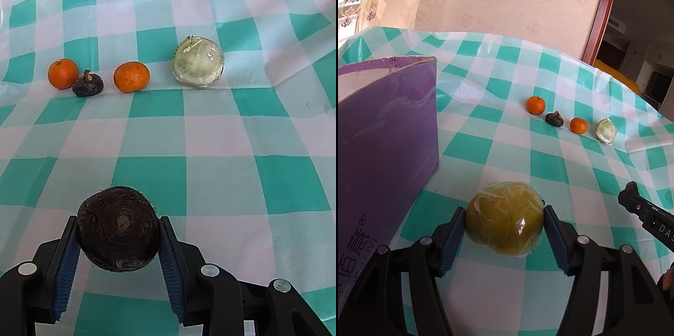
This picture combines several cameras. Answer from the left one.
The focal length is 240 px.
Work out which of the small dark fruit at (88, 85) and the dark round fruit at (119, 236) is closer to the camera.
Pretty sure it's the dark round fruit.
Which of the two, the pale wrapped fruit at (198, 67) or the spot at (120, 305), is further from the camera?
The pale wrapped fruit at (198, 67) is more distant.
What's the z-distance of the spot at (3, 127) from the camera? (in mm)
Roughly 252 millimetres from the viewpoint.
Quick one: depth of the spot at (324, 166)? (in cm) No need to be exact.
Close to 18 centimetres.
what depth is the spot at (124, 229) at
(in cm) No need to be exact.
11 centimetres.
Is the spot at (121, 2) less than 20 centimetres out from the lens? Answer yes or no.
no
